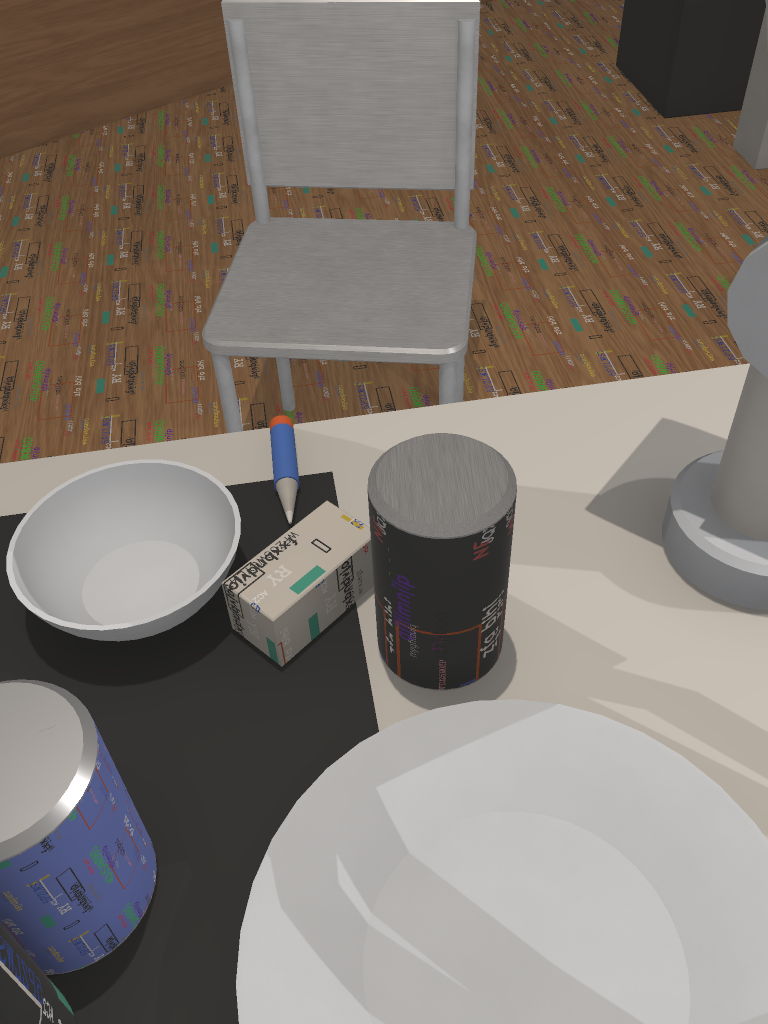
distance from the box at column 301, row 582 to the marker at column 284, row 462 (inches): 5
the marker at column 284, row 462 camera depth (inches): 23
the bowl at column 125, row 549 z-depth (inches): 21
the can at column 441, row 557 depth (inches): 16
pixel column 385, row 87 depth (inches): 62
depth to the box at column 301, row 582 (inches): 19
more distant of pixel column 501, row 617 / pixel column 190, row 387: pixel column 190, row 387
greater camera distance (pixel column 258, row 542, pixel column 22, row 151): pixel column 22, row 151
